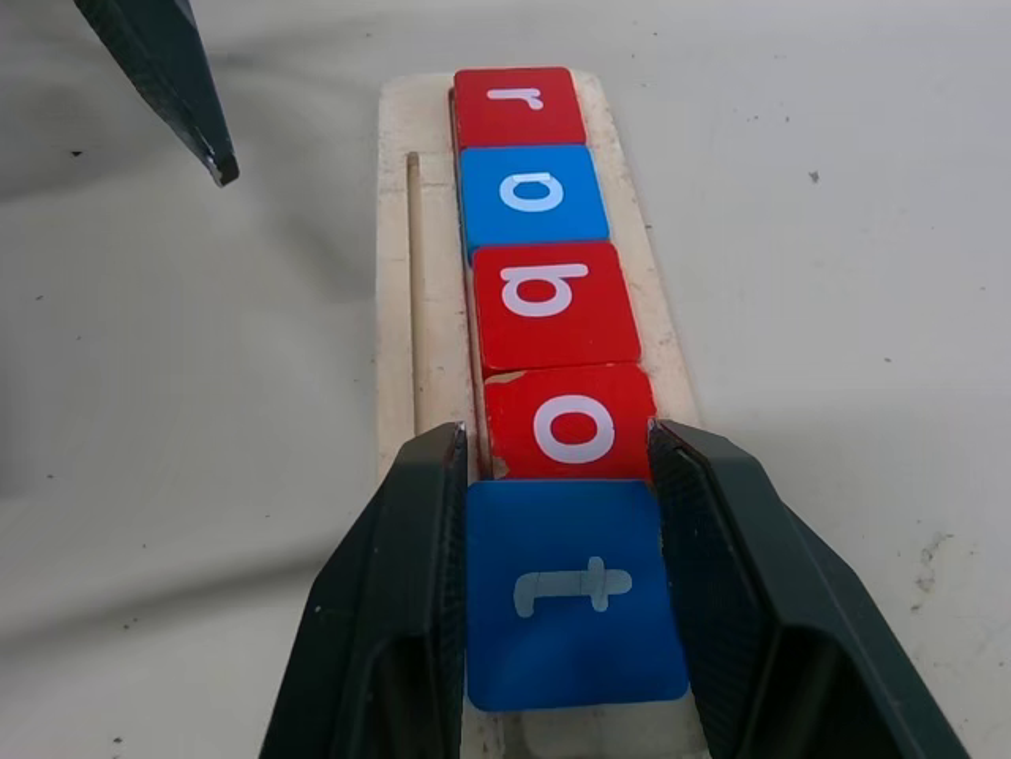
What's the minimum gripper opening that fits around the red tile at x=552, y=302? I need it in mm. 31 millimetres wide.
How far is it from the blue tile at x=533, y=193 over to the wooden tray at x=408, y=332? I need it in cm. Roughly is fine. 5 centimetres or so.
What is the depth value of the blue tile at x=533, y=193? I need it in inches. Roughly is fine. It's about 6 inches away.
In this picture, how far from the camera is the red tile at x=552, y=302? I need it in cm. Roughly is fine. Around 13 centimetres.
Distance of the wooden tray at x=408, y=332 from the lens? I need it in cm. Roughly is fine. Looks like 13 centimetres.
